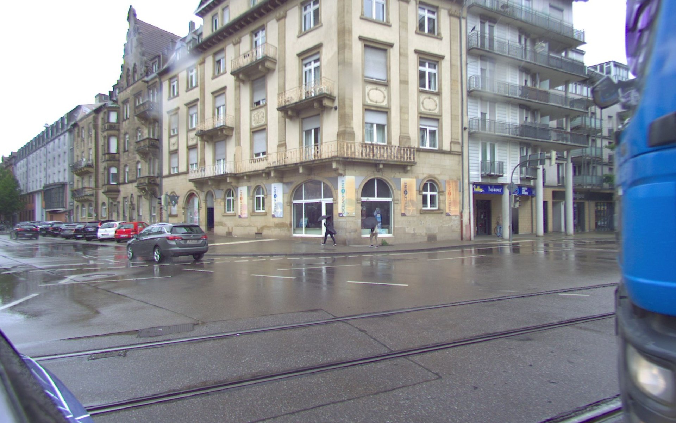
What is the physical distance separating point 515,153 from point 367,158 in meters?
13.0

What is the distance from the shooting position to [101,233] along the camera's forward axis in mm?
27703

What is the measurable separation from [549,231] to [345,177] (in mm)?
24239

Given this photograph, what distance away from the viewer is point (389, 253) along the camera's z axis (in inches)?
707

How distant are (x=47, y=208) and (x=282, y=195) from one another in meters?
61.4

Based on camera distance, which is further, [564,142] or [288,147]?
[564,142]

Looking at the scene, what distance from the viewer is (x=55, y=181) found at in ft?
203

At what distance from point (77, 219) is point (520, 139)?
5996cm

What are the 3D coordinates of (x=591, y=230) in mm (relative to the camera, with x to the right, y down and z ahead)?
(26238, 1983, 35615)

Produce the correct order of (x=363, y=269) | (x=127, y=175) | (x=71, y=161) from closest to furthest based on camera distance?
(x=363, y=269) → (x=127, y=175) → (x=71, y=161)

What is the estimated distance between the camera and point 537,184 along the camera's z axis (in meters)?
27.2

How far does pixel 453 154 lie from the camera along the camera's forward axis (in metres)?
22.6

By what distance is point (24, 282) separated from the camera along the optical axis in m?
9.46

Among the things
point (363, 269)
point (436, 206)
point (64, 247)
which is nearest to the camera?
point (363, 269)

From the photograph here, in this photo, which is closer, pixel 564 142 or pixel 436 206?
pixel 436 206

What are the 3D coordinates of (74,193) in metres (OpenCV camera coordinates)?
(-39.87, -2.49, 54.13)

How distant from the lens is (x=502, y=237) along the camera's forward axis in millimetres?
27366

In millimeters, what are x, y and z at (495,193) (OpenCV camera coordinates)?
(11657, -1187, 25088)

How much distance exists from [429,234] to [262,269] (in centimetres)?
1128

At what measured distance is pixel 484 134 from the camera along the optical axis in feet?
77.3

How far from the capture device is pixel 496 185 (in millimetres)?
24994

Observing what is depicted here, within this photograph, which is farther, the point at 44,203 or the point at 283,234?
the point at 44,203

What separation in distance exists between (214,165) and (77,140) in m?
38.9
